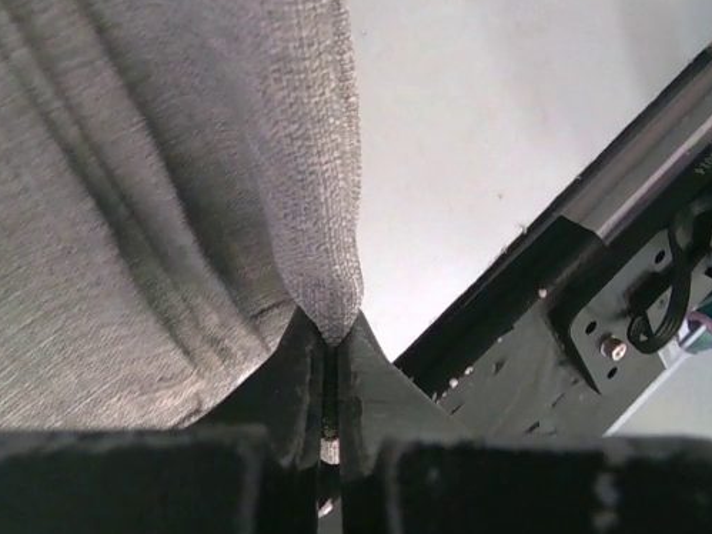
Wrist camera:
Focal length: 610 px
**Question:** Estimate depth: the surface at (621, 386). Measure in millimetres. Leave out the unit.
**Answer:** 292

**Question:** I need to know which is nearer the camera, the surface at (587, 23) or the surface at (194, 109).
**Answer:** surface at (194, 109)

**Question:** Range to the surface at (678, 116) in millimetres? Leave out the unit.
**Answer:** 234

**Question:** Can you tell how far the surface at (226, 371) is from the camera in millimetres? Leave out the unit.
**Answer:** 174

**Question:** What's the camera's distance to the surface at (484, 72) in millimetres? Leave out the unit.
**Answer:** 172

**Question:** From the surface at (678, 116), how far is the surface at (484, 72) in millimetres? Leave out the unit.
**Answer:** 106

**Question:** Quick one: depth of the surface at (424, 160) in millimetres? Leave out the unit.
**Answer:** 176

